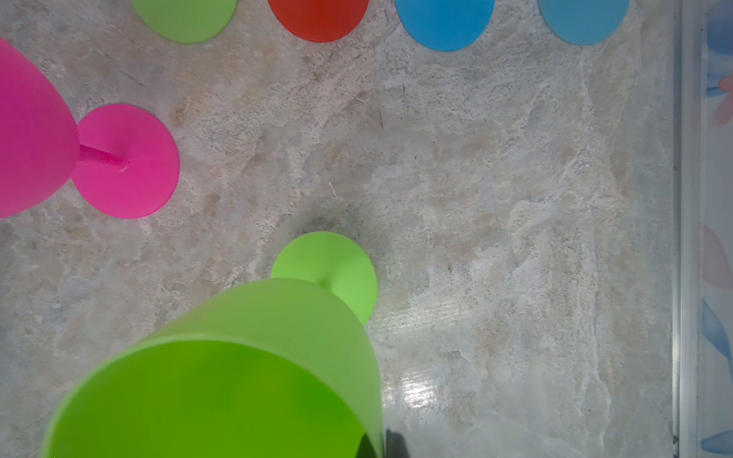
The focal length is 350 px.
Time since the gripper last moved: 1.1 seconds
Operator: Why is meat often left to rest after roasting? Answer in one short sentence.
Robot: Resting helps the meat keep its juices when it is cut.
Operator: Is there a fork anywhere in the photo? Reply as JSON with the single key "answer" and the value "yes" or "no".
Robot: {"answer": "no"}
Operator: Tell me how far into the scene the surface at <424, 73> sits, measured from the camera. (in cm) A rough figure will do. Tell me briefly.
Robot: Approximately 27 cm.
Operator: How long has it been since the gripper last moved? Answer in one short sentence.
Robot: It has been 1.1 seconds since the gripper last moved.
Operator: Next, the distance between the surface at <613, 451> and the beige marble-patterned worktop located at <448, 161>. (in cm) A rough figure will do. Tell me briefly.
Robot: Roughly 28 cm.
Operator: From the camera's point of view, is the surface at <434, 365> more than 10 cm away? (Y/N)
Robot: Y.
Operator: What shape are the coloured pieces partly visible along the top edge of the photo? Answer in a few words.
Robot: Round, like discs
Operator: What's the range from the camera to the beige marble-patterned worktop located at <448, 161> in cm? A rough figure will do. Tell me briefly.
Robot: Approximately 27 cm.
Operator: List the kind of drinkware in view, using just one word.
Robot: Goblets
